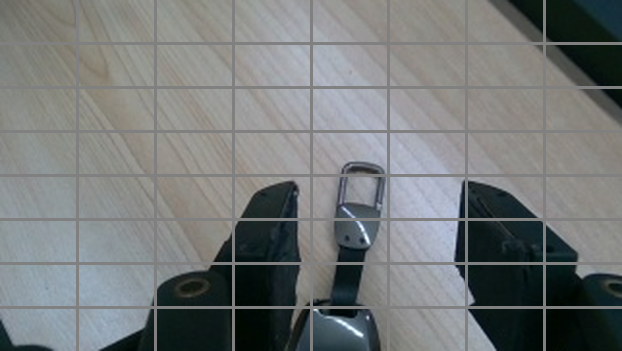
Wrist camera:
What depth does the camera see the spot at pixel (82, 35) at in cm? 24.4 centimetres
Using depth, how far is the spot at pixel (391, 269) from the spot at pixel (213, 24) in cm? 16.3 centimetres
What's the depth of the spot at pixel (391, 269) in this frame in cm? 19.1 centimetres
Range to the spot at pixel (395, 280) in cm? 18.9 centimetres
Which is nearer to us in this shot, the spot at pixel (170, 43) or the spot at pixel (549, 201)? the spot at pixel (549, 201)
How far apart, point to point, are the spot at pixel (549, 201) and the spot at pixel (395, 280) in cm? 8.4 centimetres
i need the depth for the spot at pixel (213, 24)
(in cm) 23.9 centimetres
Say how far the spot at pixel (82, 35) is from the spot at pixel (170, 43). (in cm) 5.1 centimetres
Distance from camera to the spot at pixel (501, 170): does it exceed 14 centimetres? yes
